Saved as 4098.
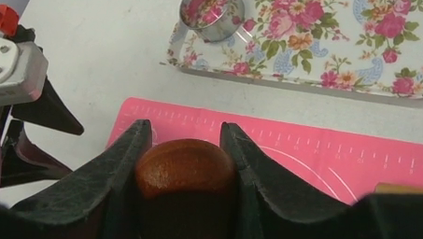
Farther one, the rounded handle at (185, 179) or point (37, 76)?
point (37, 76)
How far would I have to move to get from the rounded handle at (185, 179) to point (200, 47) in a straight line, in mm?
391
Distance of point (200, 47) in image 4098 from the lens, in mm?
478
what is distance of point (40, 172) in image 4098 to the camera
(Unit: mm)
392
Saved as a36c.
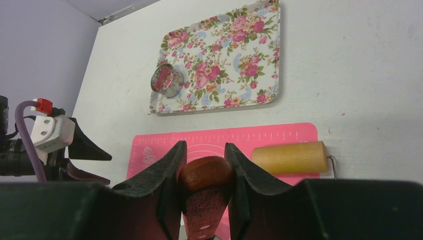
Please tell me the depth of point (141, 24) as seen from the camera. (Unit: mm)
652
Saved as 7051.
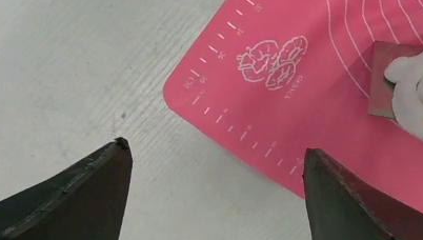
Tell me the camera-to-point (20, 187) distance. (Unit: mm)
311
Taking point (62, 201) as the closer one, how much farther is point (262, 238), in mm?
206
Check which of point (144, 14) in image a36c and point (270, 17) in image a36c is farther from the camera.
point (144, 14) in image a36c
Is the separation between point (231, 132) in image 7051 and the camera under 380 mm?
yes
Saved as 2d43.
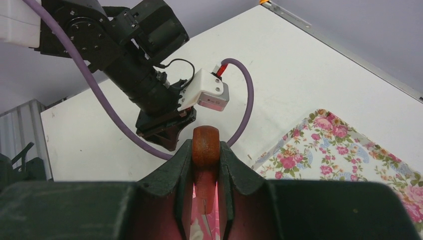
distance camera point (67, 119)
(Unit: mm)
512
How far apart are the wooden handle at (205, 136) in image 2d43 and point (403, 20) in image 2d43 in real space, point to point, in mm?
542
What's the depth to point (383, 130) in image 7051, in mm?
290
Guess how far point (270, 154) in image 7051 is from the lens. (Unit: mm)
297
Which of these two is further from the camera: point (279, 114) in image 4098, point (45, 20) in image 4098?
point (45, 20) in image 4098
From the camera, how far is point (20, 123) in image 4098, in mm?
325
